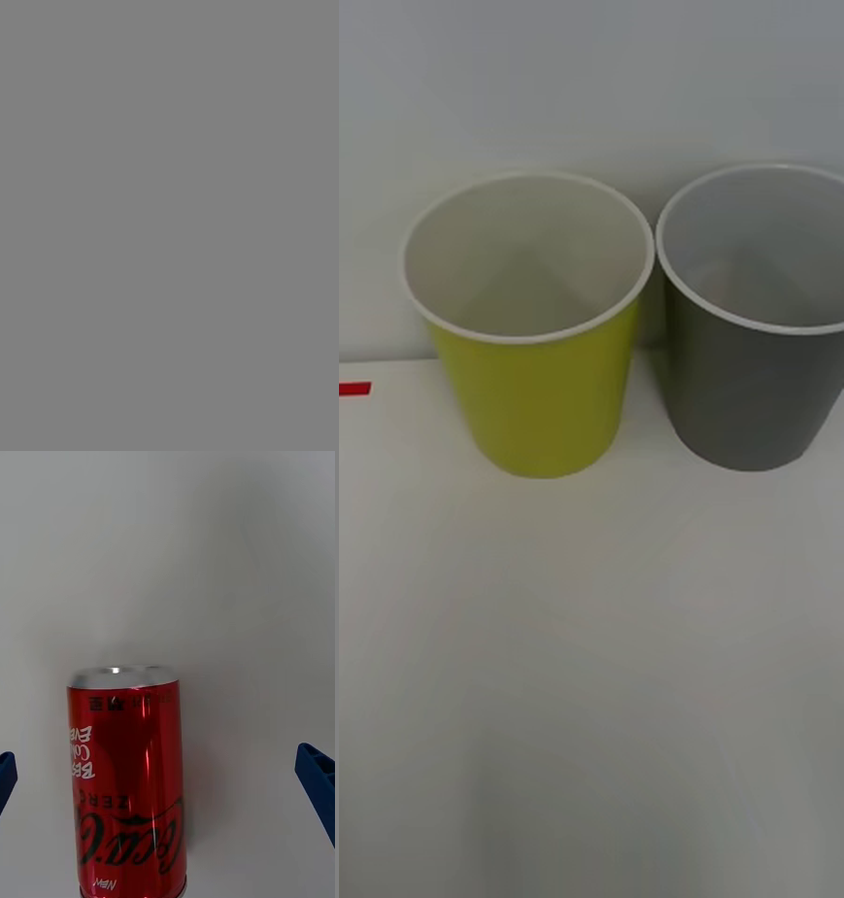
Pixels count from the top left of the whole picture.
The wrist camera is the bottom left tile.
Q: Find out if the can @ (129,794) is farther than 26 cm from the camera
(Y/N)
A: N
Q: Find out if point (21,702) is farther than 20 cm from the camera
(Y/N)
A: Y
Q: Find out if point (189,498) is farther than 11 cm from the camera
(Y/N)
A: Y
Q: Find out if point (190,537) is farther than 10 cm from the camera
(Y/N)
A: Y
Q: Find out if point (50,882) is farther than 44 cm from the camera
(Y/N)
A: N
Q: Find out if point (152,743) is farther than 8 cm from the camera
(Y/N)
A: Y
